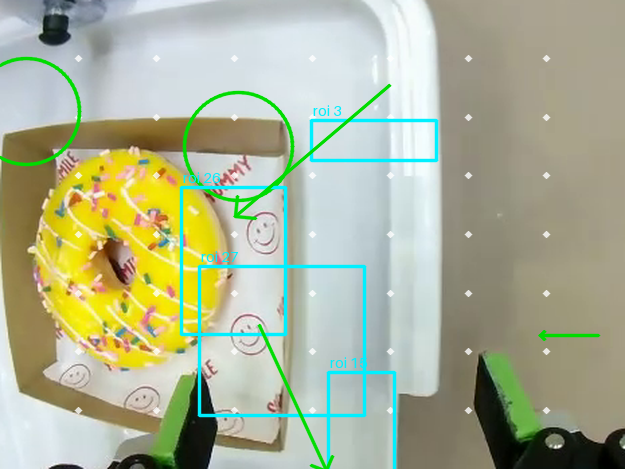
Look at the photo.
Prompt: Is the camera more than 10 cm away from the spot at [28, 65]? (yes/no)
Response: yes

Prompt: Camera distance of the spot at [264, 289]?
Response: 20.8 cm

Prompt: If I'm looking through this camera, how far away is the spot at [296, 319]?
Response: 20.7 cm

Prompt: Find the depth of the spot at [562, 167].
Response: 18.6 cm

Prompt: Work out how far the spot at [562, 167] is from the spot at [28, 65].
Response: 27.3 cm

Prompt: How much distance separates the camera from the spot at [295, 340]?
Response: 20.8 cm

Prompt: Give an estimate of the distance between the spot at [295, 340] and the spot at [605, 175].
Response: 15.4 cm

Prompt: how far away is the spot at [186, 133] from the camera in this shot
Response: 18.8 cm

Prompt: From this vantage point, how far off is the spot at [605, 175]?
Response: 18.3 cm

